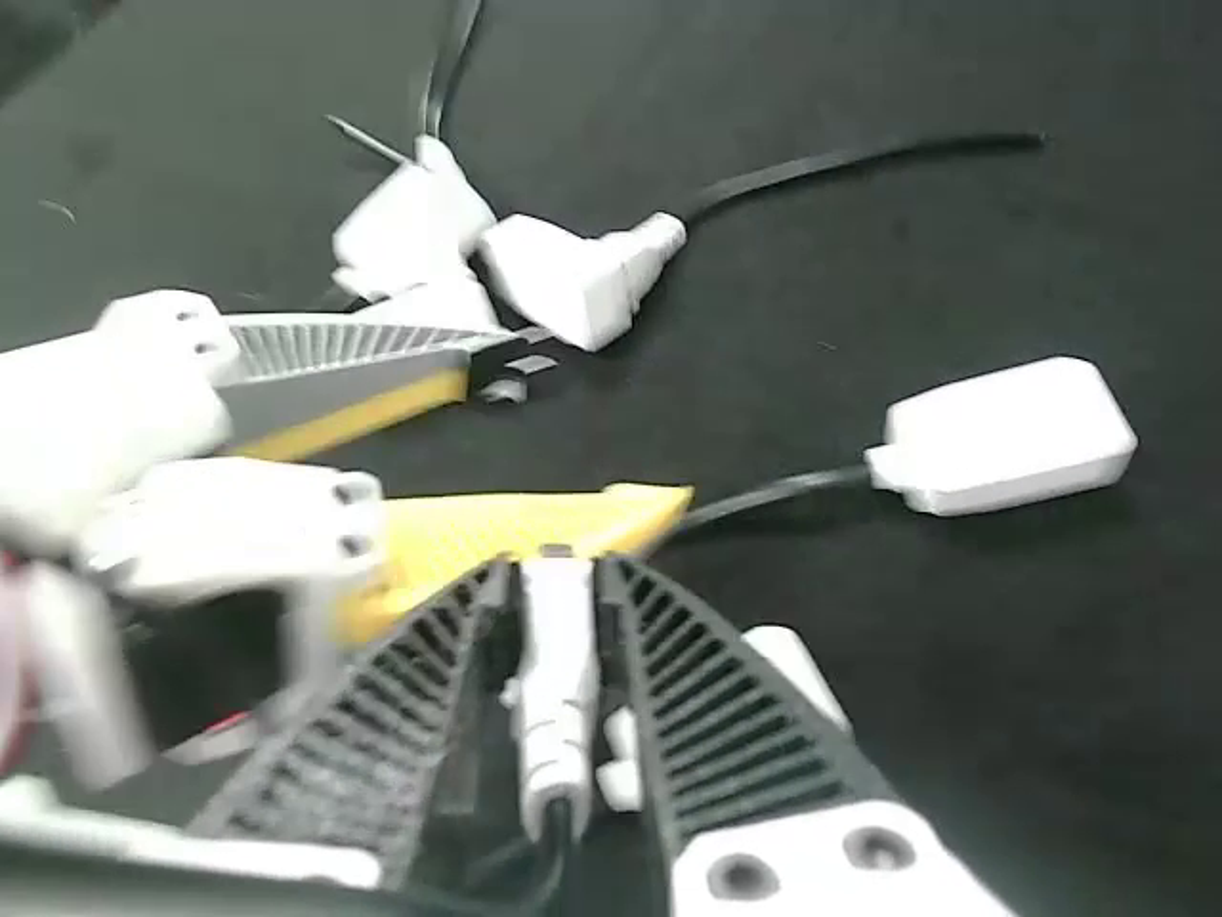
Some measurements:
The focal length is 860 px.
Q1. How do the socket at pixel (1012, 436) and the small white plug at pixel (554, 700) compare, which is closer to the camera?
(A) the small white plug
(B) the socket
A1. (A) the small white plug

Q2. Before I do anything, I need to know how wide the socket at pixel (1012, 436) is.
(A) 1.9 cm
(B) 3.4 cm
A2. (B) 3.4 cm

